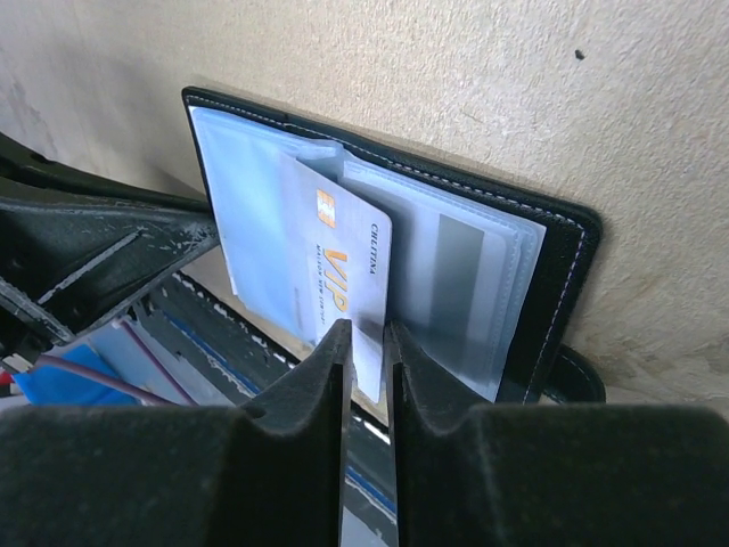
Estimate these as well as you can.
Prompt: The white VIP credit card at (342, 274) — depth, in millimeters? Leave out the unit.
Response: 156

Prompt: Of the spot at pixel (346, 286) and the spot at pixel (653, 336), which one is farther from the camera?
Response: spot at pixel (346, 286)

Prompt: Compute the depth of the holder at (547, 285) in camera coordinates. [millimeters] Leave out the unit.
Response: 111

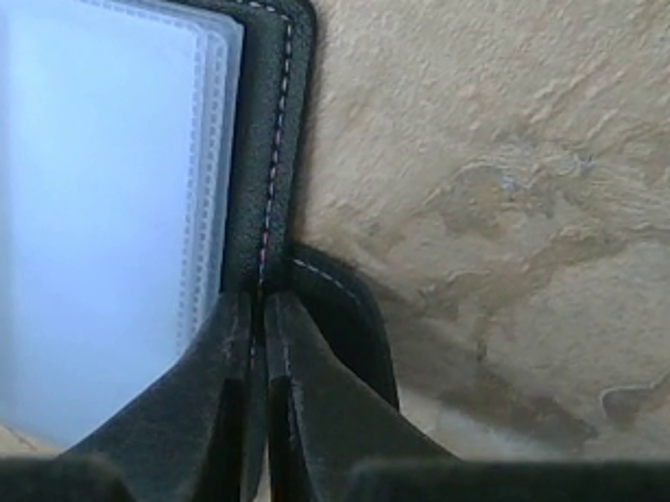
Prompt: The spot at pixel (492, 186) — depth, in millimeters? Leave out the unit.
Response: 131

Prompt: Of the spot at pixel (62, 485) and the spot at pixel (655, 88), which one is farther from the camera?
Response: spot at pixel (655, 88)

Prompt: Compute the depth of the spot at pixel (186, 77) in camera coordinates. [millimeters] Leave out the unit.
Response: 129

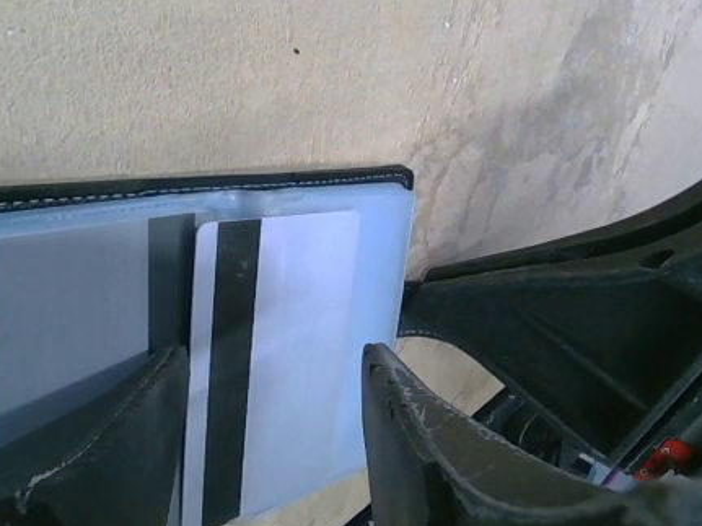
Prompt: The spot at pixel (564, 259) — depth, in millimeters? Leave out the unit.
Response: 209

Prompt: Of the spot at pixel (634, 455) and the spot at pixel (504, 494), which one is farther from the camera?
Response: spot at pixel (634, 455)

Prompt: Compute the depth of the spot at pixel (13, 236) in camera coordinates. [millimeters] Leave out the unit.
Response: 114

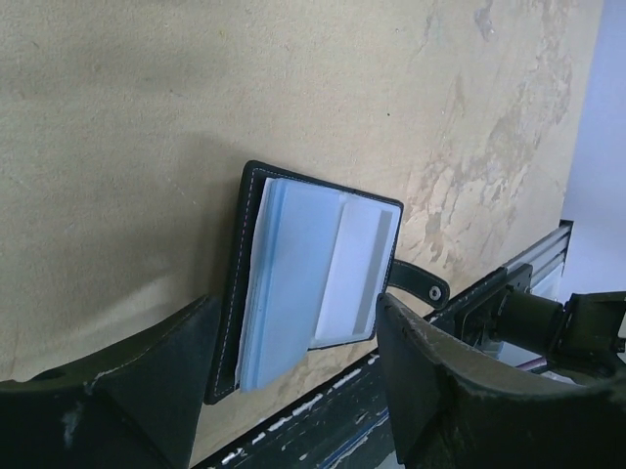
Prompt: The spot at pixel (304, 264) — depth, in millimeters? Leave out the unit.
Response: 195

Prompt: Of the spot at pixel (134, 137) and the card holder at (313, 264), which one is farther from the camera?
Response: card holder at (313, 264)

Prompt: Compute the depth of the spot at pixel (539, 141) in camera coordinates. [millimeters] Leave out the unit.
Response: 454

